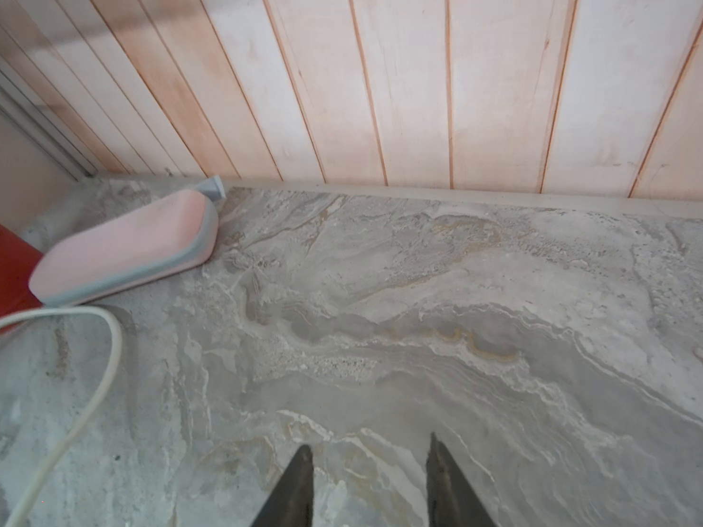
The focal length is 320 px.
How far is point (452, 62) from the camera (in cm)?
23.6
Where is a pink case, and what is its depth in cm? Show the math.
Pixel: (158, 240)
Endpoints: (33, 293), (216, 216)
Span in pixels = √((216 - 33)² + (293 - 216)²) = 199 px
Real span ≈ 17.9 cm
Depth = focal length × real span / span in pixels = 320 × 17.9 / 199 = 28.8 cm
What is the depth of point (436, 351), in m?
0.204
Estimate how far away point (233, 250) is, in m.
0.314
